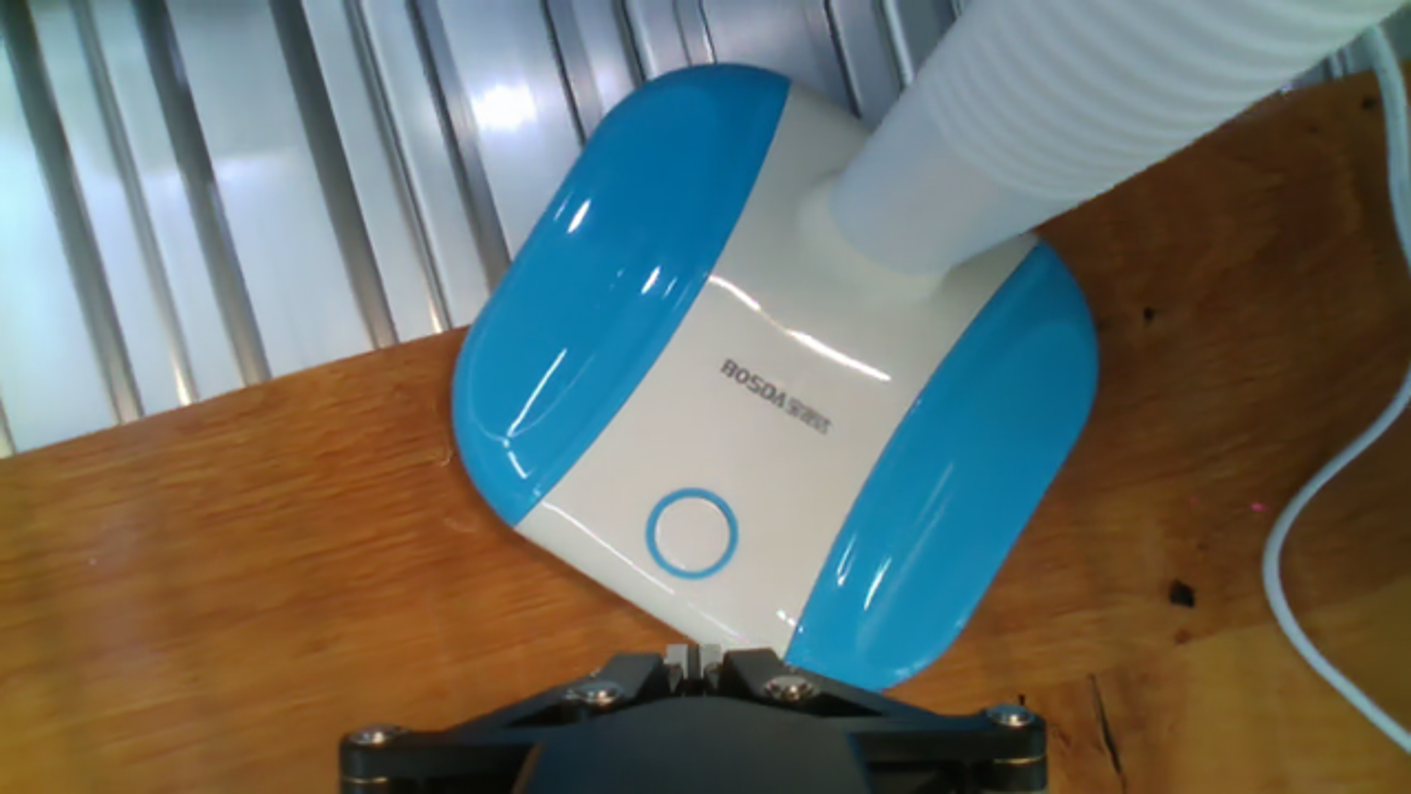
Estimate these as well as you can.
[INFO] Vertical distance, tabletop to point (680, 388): 3 centimetres
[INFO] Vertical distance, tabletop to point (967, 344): 3 centimetres
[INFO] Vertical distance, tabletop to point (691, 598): 3 centimetres
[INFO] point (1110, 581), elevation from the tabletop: 0 centimetres
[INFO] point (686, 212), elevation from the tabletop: 3 centimetres
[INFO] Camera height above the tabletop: 30 centimetres
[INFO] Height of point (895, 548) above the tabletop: 3 centimetres
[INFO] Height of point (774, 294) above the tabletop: 4 centimetres
